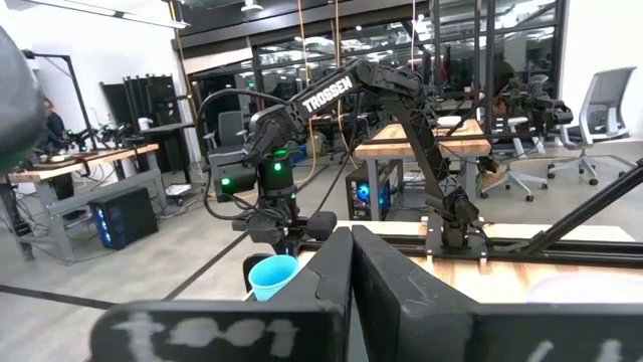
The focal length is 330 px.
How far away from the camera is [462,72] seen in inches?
132.22

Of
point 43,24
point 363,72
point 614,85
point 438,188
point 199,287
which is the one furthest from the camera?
point 43,24

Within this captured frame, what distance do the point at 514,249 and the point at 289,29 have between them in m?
4.560

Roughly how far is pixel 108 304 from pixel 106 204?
1015mm

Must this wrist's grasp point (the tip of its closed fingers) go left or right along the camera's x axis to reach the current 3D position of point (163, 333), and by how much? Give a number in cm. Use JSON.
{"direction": "left", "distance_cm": 2.8}

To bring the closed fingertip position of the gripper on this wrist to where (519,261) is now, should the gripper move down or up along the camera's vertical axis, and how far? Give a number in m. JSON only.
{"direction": "down", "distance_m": 0.149}

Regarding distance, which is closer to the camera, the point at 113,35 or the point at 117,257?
the point at 117,257

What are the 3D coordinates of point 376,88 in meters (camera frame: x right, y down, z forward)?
(0.090, -0.164, 0.560)

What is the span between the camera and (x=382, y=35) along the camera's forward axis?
4151 millimetres

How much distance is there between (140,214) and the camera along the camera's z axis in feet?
10.238

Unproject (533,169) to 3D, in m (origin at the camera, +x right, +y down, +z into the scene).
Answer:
(2.217, -0.155, 3.403)

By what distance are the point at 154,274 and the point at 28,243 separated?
61.48 inches

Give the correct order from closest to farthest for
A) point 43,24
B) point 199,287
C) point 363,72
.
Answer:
point 363,72 < point 199,287 < point 43,24

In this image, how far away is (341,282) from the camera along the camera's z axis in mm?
68

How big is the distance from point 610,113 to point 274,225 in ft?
10.615

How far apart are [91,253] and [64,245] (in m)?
0.252

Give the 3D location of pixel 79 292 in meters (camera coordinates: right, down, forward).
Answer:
(-1.775, 0.785, 2.339)

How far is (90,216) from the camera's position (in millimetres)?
3103

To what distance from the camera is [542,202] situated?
2.675 m

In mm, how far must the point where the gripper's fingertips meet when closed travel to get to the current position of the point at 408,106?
512

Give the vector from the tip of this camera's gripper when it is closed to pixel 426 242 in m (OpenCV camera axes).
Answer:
(0.235, 0.121, 0.665)

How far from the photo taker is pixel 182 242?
2.994 meters

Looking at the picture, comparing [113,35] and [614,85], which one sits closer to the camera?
[614,85]

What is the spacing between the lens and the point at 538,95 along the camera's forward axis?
1988 mm

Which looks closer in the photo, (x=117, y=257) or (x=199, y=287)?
(x=199, y=287)

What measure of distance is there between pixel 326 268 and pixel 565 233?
775mm

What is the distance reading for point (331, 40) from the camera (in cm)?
438.8
